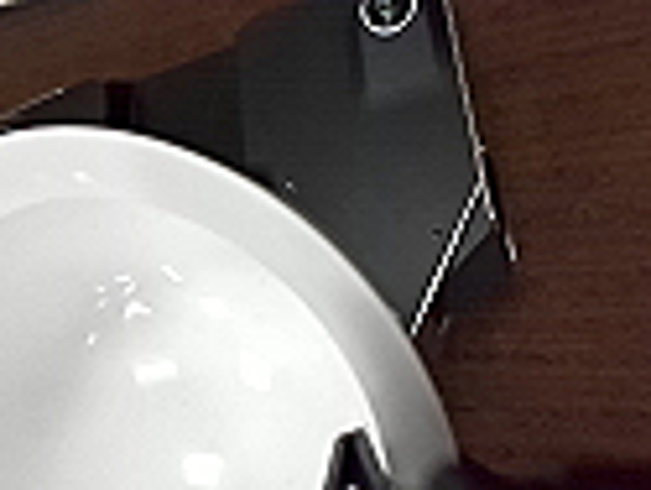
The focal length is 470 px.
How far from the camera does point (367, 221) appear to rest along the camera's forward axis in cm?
43.5

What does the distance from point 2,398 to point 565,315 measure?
1.929 feet

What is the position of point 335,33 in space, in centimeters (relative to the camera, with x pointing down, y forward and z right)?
(-21.0, 46.7, 1.0)

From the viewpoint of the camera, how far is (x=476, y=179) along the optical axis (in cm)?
41.6

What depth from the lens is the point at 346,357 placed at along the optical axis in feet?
0.421

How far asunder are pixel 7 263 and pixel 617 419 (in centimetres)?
69.7

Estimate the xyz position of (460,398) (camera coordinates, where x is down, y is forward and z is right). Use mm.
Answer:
(201, 618, 177)

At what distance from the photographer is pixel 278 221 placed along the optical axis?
122mm

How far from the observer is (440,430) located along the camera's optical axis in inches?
4.87

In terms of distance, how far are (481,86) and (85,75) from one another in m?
0.589

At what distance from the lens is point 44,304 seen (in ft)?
0.494

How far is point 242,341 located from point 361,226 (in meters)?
0.296

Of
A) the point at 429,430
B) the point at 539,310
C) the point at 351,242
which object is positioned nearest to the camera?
the point at 429,430

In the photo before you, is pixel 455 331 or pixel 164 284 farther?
pixel 455 331

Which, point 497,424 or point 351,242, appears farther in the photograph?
point 497,424

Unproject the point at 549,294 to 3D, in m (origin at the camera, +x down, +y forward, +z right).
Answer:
(0.061, 0.582, 0.274)

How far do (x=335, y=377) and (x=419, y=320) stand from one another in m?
0.284

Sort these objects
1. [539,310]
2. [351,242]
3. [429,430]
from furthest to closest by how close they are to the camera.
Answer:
[539,310] > [351,242] > [429,430]

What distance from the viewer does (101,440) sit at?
152 mm

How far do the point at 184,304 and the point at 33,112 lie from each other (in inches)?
25.09

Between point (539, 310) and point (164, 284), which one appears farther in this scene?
point (539, 310)

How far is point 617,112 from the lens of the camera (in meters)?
0.566

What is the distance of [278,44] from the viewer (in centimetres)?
48.9
